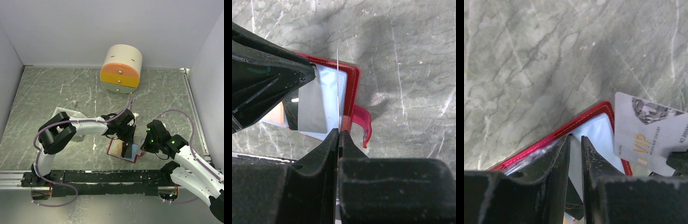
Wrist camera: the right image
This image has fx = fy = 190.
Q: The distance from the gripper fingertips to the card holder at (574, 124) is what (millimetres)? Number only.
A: 21
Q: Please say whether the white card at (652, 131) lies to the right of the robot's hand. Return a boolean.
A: True
